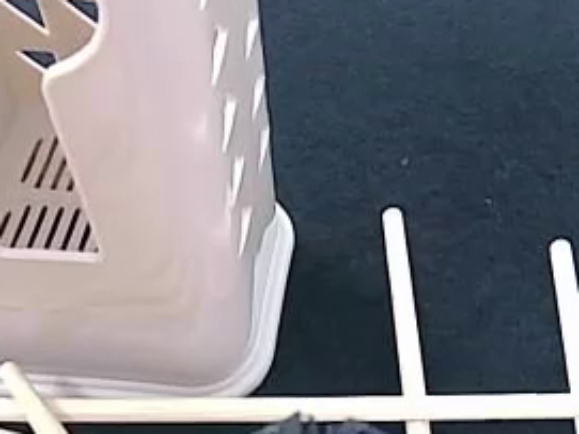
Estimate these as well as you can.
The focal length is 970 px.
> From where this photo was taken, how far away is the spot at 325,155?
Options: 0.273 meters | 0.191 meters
0.273 meters
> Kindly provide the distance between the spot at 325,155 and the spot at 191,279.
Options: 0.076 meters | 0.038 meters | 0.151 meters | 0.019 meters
0.076 meters
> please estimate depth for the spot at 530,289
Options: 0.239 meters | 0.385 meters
0.239 meters
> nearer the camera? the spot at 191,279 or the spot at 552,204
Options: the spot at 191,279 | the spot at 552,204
the spot at 191,279
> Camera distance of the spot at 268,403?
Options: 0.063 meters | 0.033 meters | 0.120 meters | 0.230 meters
0.230 meters
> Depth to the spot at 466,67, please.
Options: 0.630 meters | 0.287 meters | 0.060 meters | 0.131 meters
0.287 meters
